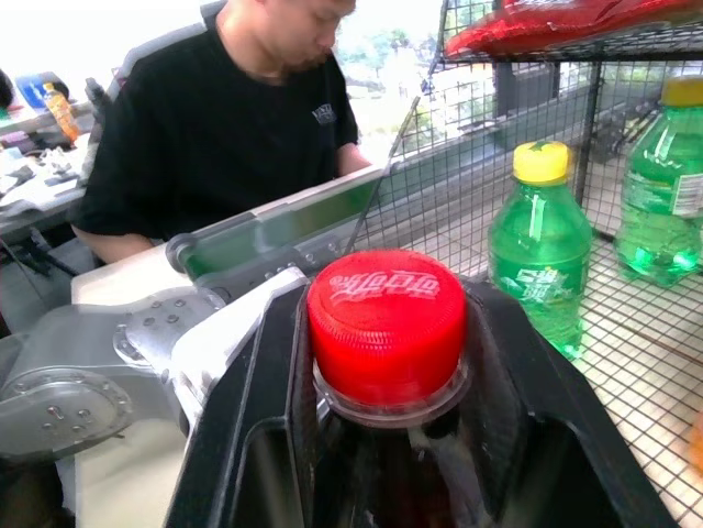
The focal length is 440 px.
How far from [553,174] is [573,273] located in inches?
2.38

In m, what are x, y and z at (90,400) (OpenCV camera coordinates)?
(-0.115, 0.063, 0.194)

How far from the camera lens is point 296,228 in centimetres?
40.5

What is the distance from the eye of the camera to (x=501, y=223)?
266mm

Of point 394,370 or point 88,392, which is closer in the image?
point 394,370

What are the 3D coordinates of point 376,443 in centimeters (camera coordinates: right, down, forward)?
(0.5, 3.3, 7.9)

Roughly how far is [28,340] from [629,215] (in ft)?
1.336

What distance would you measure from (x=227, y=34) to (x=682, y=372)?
0.710 meters

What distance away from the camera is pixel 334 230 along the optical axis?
39.4cm

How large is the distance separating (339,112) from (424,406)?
0.899 m

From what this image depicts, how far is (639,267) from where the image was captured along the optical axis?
0.348m

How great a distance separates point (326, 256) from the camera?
389 mm

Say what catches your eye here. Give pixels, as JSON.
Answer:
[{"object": "person", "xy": [220, 132]}]

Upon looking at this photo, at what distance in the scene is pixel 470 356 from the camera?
0.077 meters

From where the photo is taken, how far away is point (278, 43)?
66.8 cm

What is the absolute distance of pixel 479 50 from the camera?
0.235 metres

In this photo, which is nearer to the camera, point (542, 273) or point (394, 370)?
point (394, 370)

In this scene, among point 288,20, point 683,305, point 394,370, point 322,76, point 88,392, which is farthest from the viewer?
point 322,76
